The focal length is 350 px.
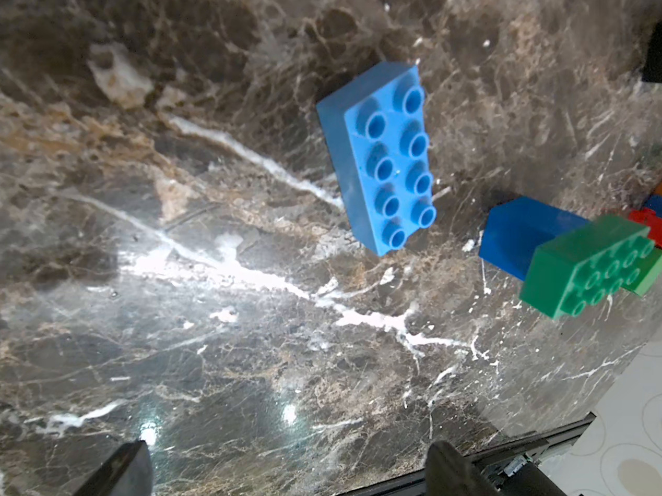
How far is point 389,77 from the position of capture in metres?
0.127

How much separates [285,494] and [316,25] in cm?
26.9

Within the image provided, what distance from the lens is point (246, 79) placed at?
115 millimetres

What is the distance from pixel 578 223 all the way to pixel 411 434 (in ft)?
0.674

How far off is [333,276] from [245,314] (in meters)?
0.047

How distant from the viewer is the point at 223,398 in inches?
6.72

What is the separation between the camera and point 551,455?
0.654 metres

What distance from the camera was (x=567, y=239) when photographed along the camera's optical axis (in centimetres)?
19.5

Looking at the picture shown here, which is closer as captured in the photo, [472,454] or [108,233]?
[108,233]

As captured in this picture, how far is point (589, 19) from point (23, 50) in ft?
0.805

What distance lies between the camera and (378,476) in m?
0.320

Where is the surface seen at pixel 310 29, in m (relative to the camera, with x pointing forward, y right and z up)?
(0.121, -0.008, 0.069)

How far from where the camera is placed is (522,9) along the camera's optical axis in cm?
17.1

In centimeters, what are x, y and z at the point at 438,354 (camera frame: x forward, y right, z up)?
(27.4, 7.8, -7.5)

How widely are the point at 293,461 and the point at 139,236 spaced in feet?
0.613

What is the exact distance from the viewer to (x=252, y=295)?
0.504 ft

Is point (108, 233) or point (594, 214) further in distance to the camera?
point (594, 214)

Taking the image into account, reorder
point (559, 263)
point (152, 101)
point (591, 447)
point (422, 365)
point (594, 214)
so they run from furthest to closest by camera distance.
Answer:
1. point (591, 447)
2. point (594, 214)
3. point (422, 365)
4. point (559, 263)
5. point (152, 101)

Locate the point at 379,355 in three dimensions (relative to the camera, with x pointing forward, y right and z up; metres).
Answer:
(0.231, 0.030, -0.066)

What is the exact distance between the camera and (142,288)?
123 millimetres

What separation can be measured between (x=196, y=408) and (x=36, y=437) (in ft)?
0.213

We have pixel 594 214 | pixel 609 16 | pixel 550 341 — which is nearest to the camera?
pixel 609 16

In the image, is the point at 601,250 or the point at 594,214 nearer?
the point at 601,250
